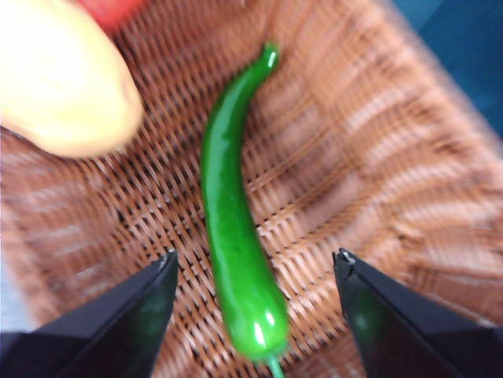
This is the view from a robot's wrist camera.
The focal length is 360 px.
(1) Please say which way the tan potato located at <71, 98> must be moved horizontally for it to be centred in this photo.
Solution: right
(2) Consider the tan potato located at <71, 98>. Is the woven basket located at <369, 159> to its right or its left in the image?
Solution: right
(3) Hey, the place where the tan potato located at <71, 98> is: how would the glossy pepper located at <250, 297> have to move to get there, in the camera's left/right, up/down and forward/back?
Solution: 8.0 cm left / 9.1 cm up / 0.4 cm back
